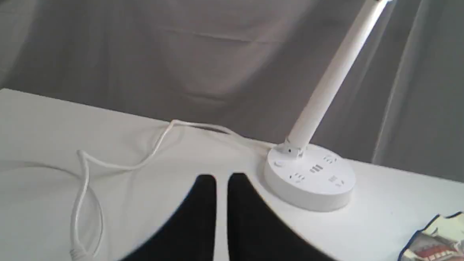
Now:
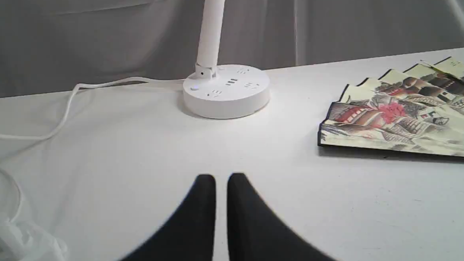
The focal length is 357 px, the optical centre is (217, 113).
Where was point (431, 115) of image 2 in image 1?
out of view
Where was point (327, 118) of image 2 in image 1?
[407, 247]
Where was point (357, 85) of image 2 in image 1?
[447, 217]
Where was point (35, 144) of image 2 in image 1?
[123, 171]
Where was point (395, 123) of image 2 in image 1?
out of view
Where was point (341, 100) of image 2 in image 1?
[427, 230]
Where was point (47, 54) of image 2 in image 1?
[144, 62]
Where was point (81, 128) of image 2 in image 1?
[165, 168]
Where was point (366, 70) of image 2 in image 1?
[460, 199]
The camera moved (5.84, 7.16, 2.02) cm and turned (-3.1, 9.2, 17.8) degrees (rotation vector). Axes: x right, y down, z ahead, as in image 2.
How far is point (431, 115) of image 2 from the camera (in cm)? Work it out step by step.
In image 1: out of view, so can't triangulate
Depth by eye ≈ 49.9 cm
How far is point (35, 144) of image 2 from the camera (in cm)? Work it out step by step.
In image 1: (123, 171)
Lens distortion: small
Without the rotation = (123, 171) rotated by (3.1, -9.2, -17.8) degrees = (81, 190)
Disparity in x = 81 - 35 = 46 px
Pixels from centre = 81 - 217 = -136 px
Depth = (focal length × move right - pixels from centre × move ahead) / disparity = (357 × 5.84 - (-136) × 2.02) / 46 = (2084.88 - (-274.72)) / 46 = 2359.6 / 46 = 51.3 cm
